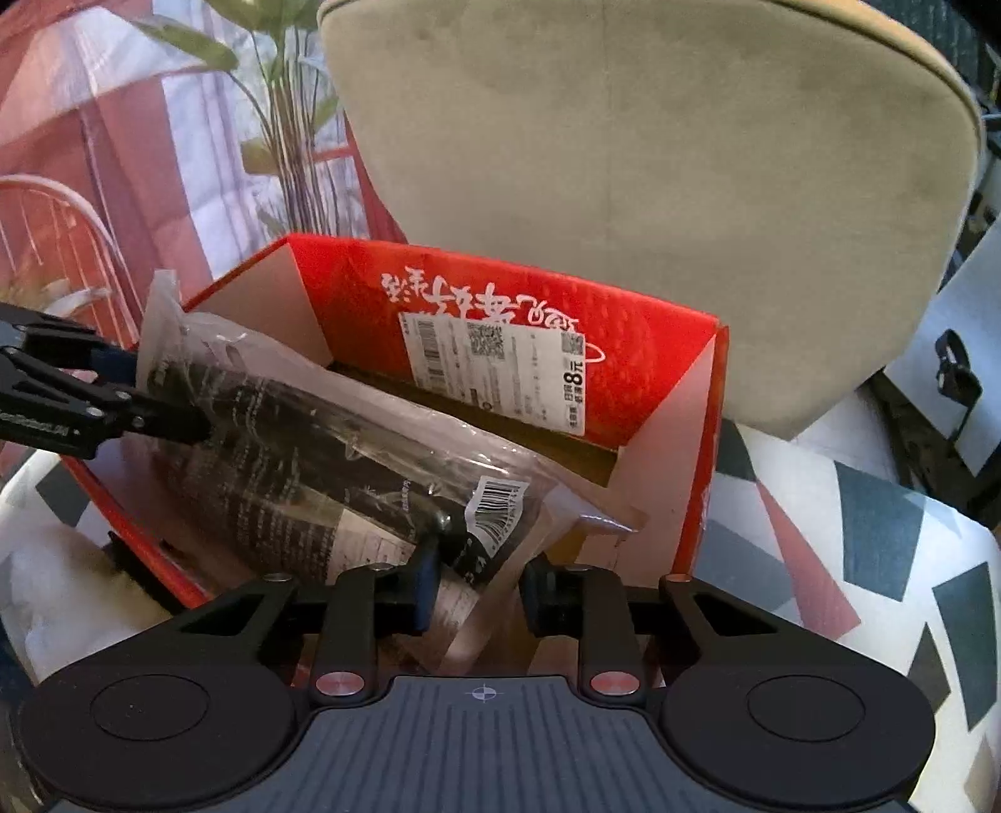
Quick one: is the barcode label near (492, 512) under 0.031 m wide? Answer yes or no. Answer: yes
The box — depth? (Unit: meters) No need to be exact. Answer: 0.26 m
